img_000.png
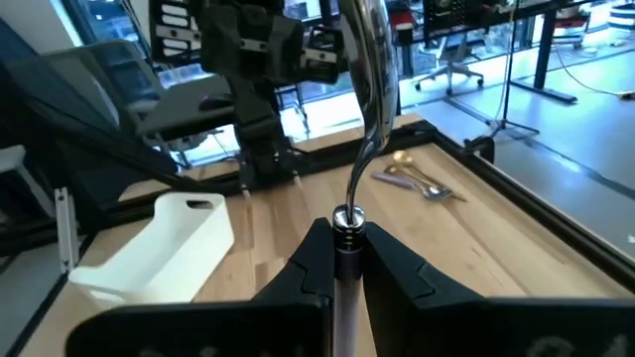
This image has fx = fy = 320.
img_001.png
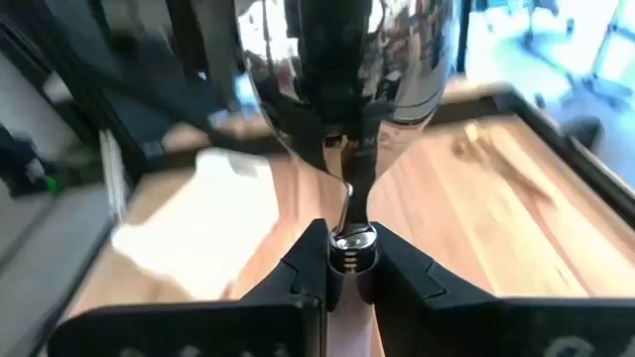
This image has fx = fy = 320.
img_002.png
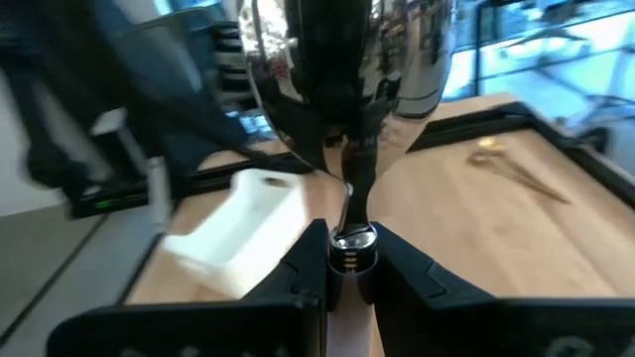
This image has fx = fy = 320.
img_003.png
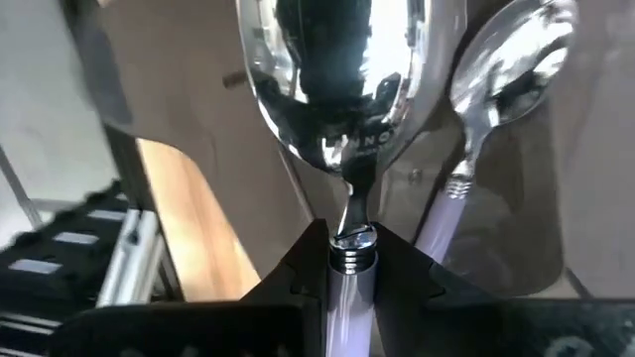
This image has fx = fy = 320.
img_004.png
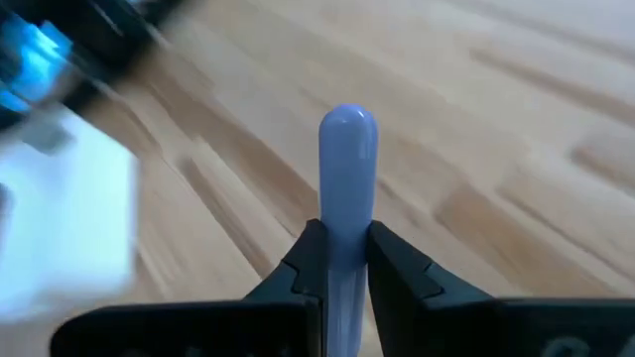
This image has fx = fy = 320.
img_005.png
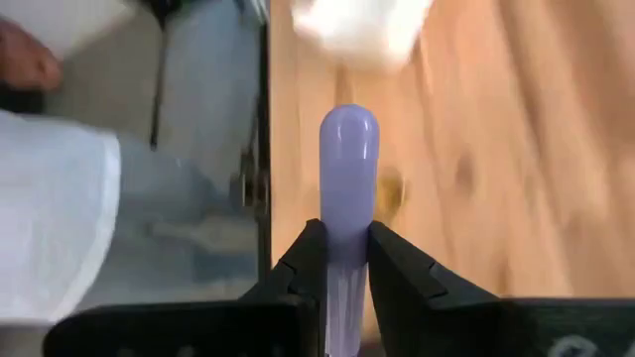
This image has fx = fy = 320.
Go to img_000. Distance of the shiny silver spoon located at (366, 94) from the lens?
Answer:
Roughly 80 mm.
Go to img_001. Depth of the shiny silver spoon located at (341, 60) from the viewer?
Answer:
Roughly 72 mm.
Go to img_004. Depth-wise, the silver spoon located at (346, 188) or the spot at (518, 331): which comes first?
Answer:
The spot at (518, 331).
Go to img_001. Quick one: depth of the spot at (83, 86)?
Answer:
Roughly 507 mm.
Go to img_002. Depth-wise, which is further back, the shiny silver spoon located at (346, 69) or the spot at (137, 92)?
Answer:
The spot at (137, 92).
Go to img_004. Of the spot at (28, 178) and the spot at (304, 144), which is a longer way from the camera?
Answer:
The spot at (28, 178).
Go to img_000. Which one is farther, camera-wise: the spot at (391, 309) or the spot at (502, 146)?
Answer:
The spot at (502, 146).
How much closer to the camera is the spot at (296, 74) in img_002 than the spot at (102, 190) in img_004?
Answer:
255 mm.
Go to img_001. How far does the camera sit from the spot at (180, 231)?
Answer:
Roughly 476 mm.
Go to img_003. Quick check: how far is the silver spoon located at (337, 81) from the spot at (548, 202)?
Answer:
Roughly 146 mm.
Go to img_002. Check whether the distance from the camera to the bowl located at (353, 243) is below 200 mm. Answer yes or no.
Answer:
Yes.
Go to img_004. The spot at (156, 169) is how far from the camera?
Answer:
Roughly 371 mm.
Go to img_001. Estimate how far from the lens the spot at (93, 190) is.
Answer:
Roughly 644 mm.
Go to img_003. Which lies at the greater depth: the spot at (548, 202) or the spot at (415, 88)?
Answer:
The spot at (548, 202).
